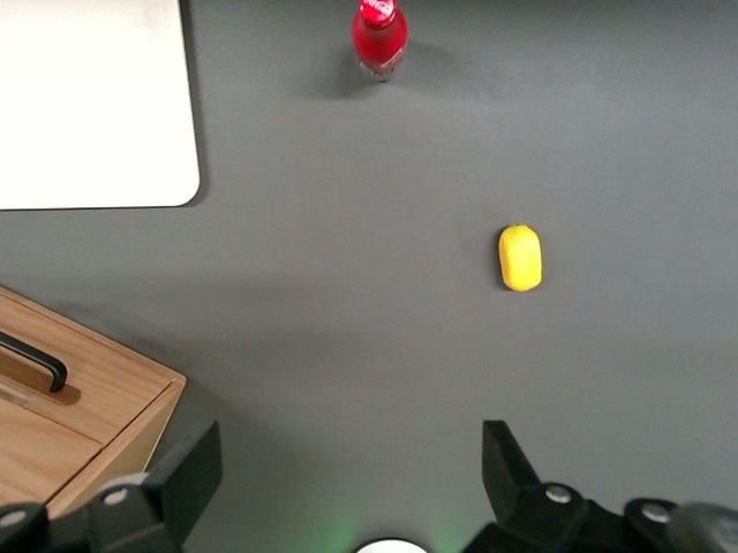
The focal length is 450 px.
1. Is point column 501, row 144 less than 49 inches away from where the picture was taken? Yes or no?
Yes.
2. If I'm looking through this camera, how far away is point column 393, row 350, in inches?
Approx. 24 inches.
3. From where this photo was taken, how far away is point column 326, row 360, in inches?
Approx. 24 inches.
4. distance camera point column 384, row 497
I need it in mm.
Approx. 666 millimetres.
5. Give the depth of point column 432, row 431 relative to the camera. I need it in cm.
Approx. 64 centimetres.
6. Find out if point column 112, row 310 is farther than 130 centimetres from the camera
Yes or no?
No.
